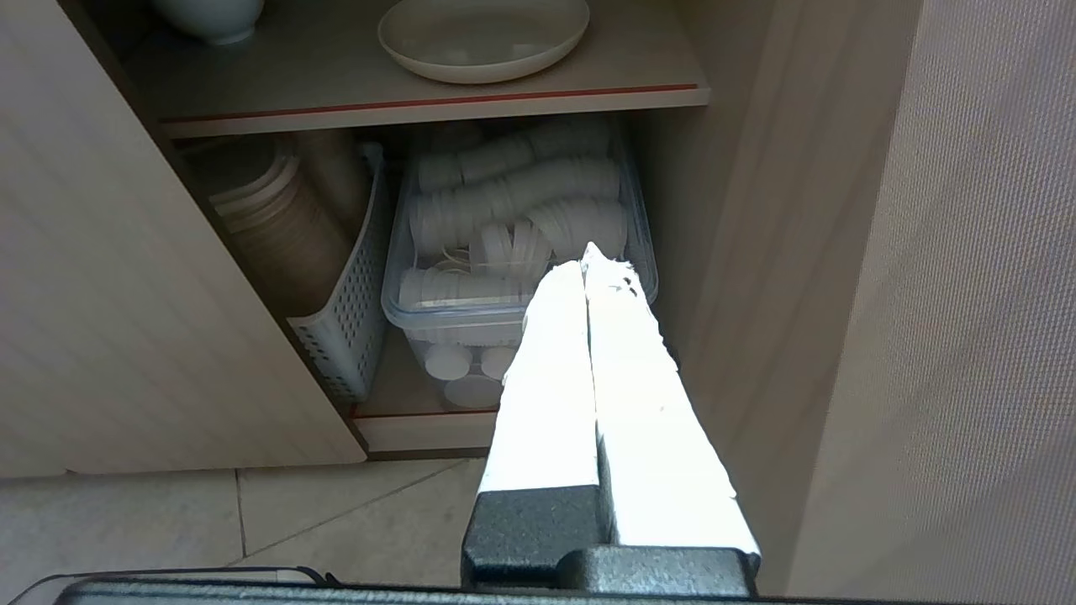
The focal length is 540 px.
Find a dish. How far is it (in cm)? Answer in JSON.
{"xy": [482, 38], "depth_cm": 55.6}
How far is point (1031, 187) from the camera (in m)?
0.181
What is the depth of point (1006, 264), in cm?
19.3
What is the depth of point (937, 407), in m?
0.234
